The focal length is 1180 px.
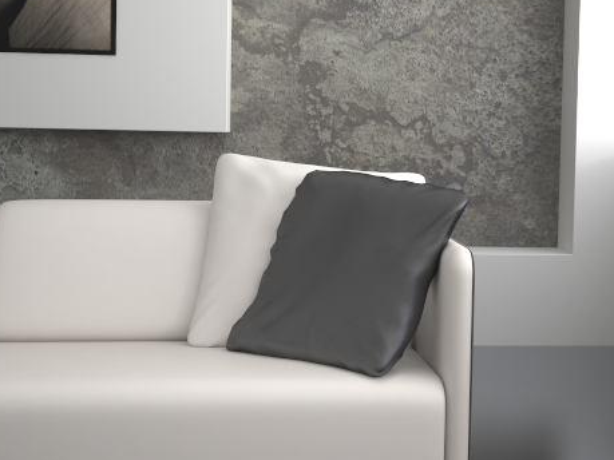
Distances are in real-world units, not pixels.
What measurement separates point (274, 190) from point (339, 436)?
760mm

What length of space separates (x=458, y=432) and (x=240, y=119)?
2.80 m

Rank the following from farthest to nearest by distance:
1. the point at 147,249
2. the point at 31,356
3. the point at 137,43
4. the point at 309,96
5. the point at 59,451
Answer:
1. the point at 309,96
2. the point at 137,43
3. the point at 147,249
4. the point at 31,356
5. the point at 59,451

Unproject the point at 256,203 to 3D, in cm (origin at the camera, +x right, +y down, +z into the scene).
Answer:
(-13, -7, 301)

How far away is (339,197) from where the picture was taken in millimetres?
2853

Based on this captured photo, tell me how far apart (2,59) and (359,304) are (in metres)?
2.65

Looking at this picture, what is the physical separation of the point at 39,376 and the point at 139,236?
61cm

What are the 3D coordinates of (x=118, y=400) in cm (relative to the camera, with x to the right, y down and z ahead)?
(-38, 35, 247)

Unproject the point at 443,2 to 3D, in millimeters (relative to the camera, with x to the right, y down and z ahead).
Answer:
(591, -991, 5054)

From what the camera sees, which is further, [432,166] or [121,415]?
[432,166]

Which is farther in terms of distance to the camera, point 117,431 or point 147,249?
point 147,249

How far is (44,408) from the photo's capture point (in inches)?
96.6

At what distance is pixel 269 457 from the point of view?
2.49 metres

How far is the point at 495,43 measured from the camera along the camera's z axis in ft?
16.6

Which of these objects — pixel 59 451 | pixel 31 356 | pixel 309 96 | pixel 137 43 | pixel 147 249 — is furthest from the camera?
pixel 309 96

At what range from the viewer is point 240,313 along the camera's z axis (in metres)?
2.93

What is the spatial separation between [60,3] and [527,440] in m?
2.57

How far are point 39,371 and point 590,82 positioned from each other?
9.75 feet

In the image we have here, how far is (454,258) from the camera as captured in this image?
2501 mm

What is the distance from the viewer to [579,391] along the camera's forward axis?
13.4ft

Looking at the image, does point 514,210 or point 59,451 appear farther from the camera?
point 514,210

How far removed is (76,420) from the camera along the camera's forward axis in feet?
8.07

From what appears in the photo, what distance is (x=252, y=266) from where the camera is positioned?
9.69 ft
